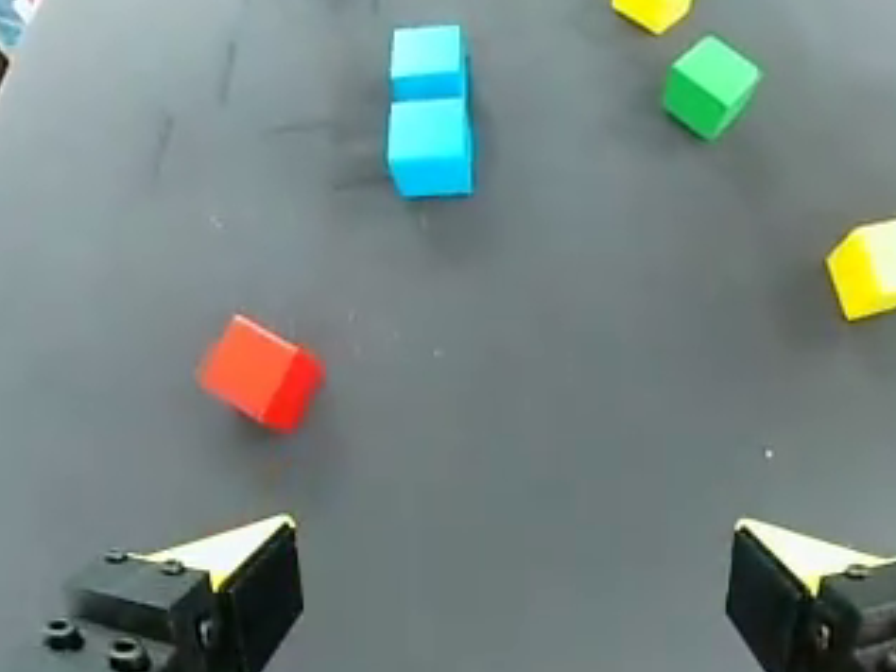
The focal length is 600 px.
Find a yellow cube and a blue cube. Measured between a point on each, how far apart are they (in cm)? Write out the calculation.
Yellow cube: at (877, 267), depth ≈ 20.4 cm
Blue cube: at (432, 129), depth ≈ 22.7 cm
Gap in the image plane ≈ 18.4 cm
Depth gap = 22.7 - 20.4 = 2.3 cm
Distance = √(gap in the image plane² + depth gap²) = √(18.4² + 2.3²) = 18.5 cm
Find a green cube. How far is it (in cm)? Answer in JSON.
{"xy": [715, 77], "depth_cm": 23.5}
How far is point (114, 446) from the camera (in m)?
0.217
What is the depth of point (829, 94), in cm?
26.8
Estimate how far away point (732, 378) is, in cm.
22.3
